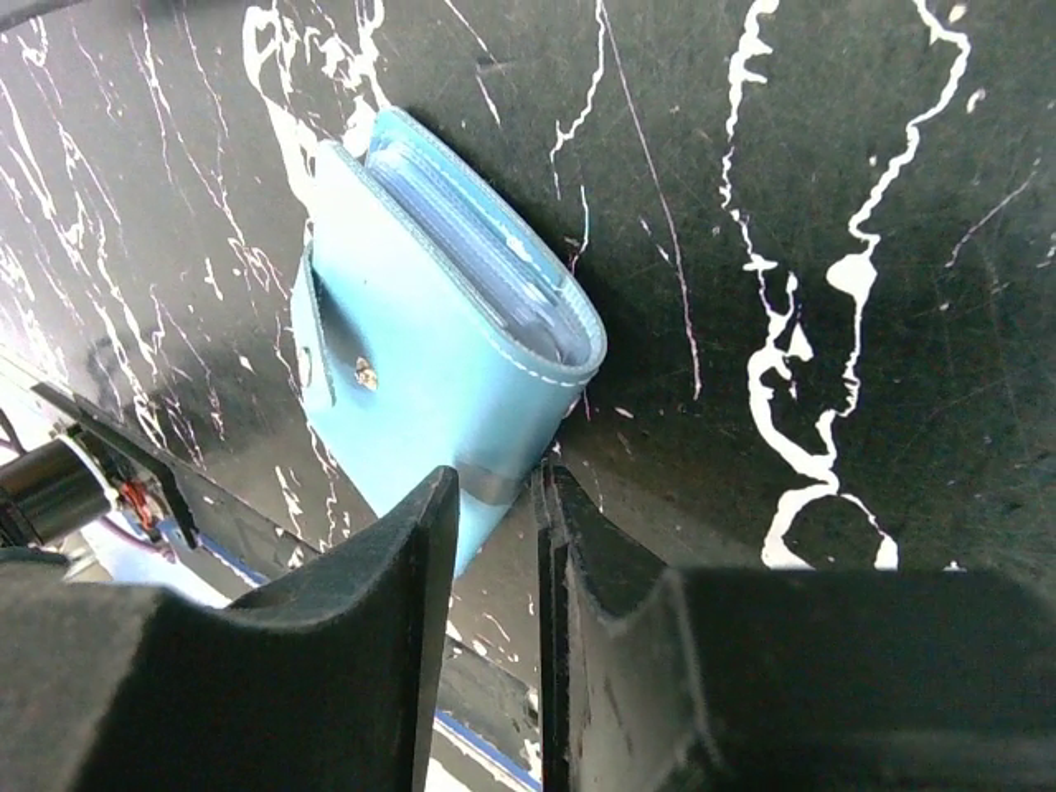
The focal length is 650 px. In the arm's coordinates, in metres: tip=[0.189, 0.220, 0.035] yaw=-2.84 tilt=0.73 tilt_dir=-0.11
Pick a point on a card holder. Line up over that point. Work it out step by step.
Card holder: at (449, 337)
Where the gripper would land: (493, 475)
Gap right in the image ≈ -0.008 m
Gap up in the image ≈ 0.035 m
Image right, in the arm's axes = (cos(yaw), sin(yaw)) = (cos(-2.84), sin(-2.84)) = (-0.955, -0.297)
Image up, in the arm's axes = (-sin(yaw), cos(yaw)) = (0.297, -0.955)
Move = gap right × image right + gap up × image up = -0.008 × (-0.955, -0.297) + 0.035 × (0.297, -0.955) = (0.018, -0.031) m
New position = tip + move = (0.189, 0.220) + (0.018, -0.031) = (0.207, 0.189) m
Length of the move = √(0.018² + (-0.031)²) = 0.036 m
Lined up to begin with (within 0.02 m)? 0.036 ≥ 0.02, so no
